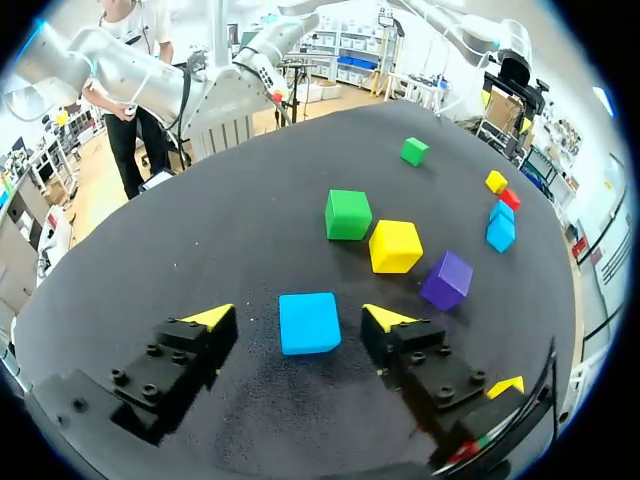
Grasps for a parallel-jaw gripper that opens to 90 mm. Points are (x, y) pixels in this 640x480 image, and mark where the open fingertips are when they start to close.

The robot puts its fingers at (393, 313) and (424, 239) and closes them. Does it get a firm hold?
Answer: No

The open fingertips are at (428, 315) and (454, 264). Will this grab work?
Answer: Yes

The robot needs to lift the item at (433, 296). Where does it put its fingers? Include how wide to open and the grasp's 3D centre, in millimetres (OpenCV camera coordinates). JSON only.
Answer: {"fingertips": [[419, 306], [440, 255]], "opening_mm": 57, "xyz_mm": [99, 36, 144]}

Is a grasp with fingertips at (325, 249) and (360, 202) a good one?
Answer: Yes

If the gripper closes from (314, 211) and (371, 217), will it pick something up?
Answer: Yes

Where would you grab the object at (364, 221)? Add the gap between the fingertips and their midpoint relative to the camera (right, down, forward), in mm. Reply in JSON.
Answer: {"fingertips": [[311, 245], [372, 207]], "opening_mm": 73, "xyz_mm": [32, -7, 173]}

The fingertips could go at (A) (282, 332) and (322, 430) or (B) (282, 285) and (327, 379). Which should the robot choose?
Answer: B

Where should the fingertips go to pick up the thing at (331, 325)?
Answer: [[263, 331], [347, 326]]

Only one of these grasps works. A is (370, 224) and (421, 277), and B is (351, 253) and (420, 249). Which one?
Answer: B

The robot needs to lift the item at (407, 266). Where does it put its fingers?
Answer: [[373, 297], [388, 218]]

